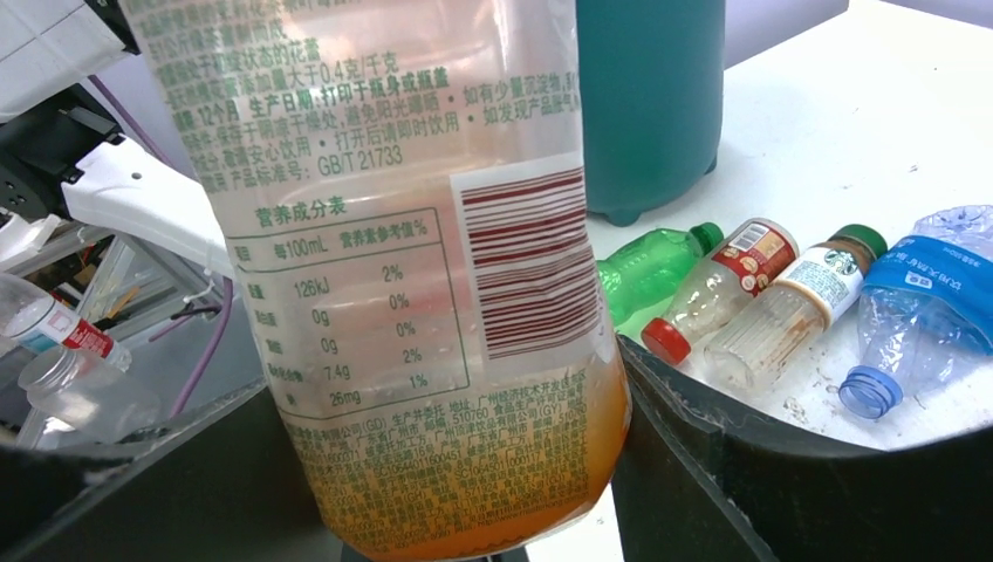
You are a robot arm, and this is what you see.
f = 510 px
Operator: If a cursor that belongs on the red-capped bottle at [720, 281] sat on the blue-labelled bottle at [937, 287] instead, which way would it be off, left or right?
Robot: right
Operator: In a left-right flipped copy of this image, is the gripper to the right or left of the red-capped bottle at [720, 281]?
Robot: right
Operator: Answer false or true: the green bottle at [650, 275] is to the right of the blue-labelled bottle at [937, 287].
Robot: false
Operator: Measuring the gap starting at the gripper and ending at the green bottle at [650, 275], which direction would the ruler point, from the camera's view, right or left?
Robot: right
